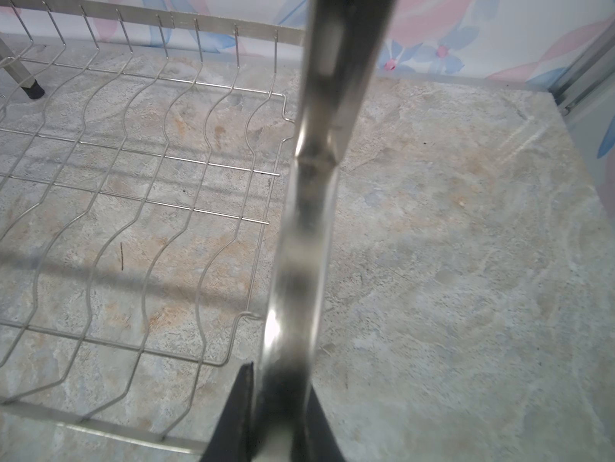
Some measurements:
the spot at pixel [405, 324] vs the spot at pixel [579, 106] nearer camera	the spot at pixel [405, 324]
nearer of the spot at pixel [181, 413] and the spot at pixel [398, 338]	the spot at pixel [181, 413]
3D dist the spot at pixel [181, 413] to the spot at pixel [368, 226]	19.3 centimetres
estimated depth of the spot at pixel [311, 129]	5.9 centimetres
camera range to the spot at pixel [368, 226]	23.6 centimetres
